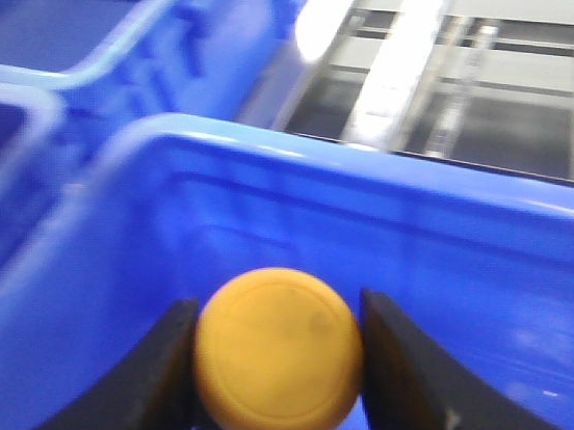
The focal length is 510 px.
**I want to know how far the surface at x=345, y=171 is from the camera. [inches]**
8.7

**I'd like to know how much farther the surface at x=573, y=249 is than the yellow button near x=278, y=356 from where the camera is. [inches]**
3.9

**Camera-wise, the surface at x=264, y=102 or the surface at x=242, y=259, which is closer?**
surface at x=242, y=259

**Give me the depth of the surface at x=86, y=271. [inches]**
9.4

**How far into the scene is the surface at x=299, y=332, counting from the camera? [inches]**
4.4

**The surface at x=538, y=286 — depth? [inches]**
9.2

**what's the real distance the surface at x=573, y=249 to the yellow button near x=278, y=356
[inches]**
6.0

